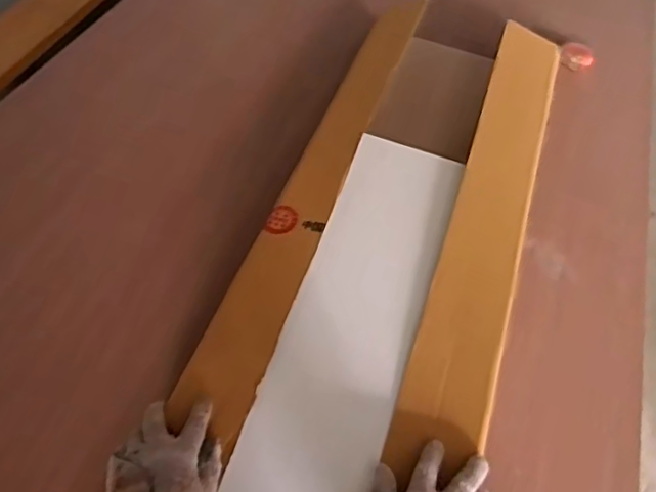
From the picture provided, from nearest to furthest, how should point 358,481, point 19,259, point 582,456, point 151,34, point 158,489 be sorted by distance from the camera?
point 158,489, point 358,481, point 582,456, point 19,259, point 151,34

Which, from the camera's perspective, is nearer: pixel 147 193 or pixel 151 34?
pixel 147 193

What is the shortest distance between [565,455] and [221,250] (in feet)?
1.900

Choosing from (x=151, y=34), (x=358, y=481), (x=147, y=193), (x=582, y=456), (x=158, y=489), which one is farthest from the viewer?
(x=151, y=34)

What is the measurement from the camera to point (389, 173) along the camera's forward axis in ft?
3.178

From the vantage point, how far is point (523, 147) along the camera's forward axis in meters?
1.062

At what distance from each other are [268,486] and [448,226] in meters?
0.463

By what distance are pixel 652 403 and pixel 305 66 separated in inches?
62.19

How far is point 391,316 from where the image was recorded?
32.72 inches

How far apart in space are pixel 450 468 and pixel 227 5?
1176 mm

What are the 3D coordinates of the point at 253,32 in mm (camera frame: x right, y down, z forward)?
(-176, -503, 1348)

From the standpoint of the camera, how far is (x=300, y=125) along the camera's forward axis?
1125mm

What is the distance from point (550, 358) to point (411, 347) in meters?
0.238

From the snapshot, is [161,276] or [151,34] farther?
[151,34]

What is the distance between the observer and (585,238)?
105.3cm

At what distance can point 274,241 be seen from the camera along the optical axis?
89.1cm

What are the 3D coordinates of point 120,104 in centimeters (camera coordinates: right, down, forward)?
(-40.1, -27.3, 111.1)

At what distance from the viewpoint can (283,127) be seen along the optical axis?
1.118m

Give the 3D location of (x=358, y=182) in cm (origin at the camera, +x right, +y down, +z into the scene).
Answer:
(4.9, -10.4, 95.3)

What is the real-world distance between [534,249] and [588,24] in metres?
0.990

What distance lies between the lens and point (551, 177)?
1156 mm

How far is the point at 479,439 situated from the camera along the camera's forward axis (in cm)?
75.1

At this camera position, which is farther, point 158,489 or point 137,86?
point 137,86
